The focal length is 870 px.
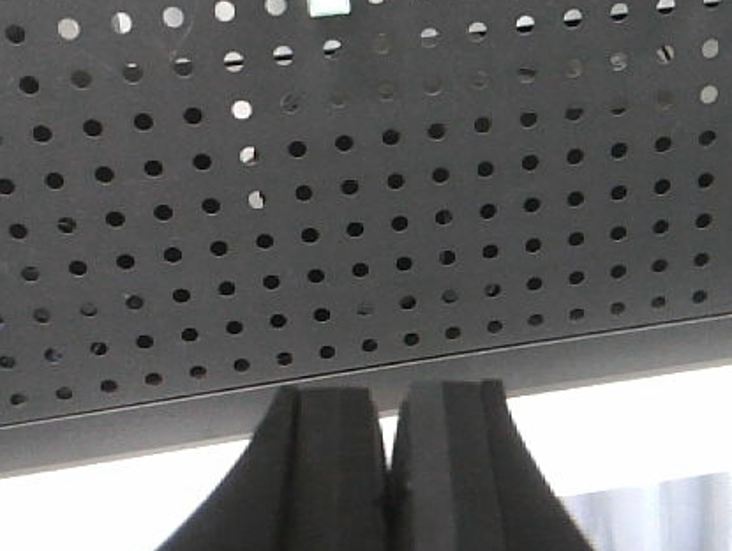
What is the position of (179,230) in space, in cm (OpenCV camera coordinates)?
(-6.4, -1.5, 29.8)

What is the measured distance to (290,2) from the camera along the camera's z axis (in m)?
0.27

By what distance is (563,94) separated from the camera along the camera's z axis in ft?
0.96

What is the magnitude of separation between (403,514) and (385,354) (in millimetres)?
242

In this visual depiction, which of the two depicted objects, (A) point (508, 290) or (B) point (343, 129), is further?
(A) point (508, 290)

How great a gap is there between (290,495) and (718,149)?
26.4 cm

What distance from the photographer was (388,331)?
0.33 meters

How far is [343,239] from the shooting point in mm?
307

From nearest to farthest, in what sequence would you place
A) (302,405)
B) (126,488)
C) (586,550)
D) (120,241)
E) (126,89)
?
1. (586,550)
2. (302,405)
3. (126,89)
4. (120,241)
5. (126,488)

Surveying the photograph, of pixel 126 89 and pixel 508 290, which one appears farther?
pixel 508 290

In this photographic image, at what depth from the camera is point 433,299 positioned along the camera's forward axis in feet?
1.05

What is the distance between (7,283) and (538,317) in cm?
19.1

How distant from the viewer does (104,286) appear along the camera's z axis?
11.97 inches

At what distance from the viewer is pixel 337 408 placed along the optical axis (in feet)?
0.34

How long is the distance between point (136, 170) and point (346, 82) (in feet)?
0.25

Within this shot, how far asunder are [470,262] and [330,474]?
228mm

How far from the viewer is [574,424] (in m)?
0.33

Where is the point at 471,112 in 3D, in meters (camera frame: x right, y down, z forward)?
(0.036, -0.055, 0.292)

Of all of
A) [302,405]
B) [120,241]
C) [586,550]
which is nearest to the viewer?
[586,550]

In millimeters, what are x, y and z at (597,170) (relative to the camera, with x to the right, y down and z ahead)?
(82, -37, 306)

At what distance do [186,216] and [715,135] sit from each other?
0.616ft

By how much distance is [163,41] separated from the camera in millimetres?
271

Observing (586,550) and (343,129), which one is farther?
(343,129)
